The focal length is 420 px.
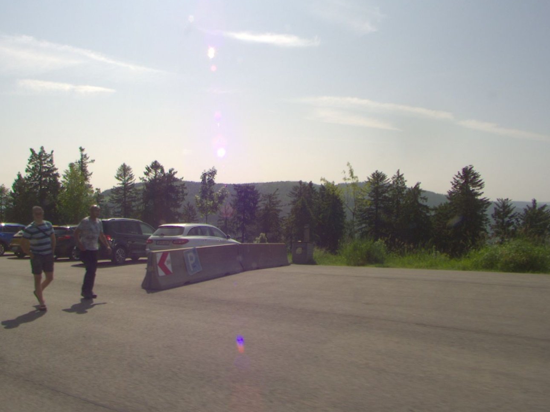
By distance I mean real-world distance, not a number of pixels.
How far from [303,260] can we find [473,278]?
21.4ft

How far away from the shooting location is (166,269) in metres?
9.32

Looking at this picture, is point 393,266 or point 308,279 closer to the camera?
point 308,279

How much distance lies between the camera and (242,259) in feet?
42.4

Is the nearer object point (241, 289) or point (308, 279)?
point (241, 289)

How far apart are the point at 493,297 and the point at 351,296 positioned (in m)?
2.75

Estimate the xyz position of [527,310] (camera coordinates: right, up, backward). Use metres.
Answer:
(4.18, -1.69, -7.53)

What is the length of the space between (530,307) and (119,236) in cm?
1209

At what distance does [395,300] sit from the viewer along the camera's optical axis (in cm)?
825

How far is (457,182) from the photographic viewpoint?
81.5 m

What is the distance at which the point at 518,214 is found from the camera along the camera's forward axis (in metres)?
79.9

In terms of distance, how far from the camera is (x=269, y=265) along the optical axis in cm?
1435

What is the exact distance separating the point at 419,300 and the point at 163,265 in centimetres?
532

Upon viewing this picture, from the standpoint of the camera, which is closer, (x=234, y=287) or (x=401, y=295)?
(x=401, y=295)

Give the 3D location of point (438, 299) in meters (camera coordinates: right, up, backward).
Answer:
(3.09, -1.73, -8.43)

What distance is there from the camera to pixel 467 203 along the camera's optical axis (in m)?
80.0

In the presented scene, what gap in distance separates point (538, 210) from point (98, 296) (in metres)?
89.6

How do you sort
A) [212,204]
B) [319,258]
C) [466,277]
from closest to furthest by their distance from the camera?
[466,277] → [319,258] → [212,204]

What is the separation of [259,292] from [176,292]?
176cm

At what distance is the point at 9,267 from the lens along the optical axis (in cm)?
1298

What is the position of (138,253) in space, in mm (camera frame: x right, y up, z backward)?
(-5231, -1750, -15517)

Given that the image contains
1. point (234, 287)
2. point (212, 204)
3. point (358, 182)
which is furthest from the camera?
point (212, 204)

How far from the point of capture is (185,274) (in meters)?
9.87
